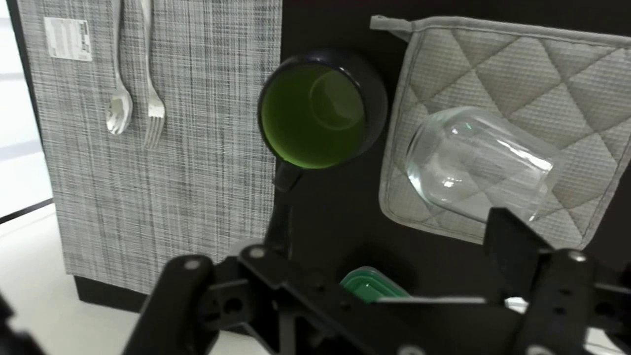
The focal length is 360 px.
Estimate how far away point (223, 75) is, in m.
0.396
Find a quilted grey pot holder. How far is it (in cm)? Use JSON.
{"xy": [544, 75], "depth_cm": 31.4}
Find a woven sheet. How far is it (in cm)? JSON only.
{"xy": [165, 202], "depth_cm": 47.4}
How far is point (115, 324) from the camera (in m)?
0.552
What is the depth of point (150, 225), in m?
0.494
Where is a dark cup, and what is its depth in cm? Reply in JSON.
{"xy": [323, 99], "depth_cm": 33.4}
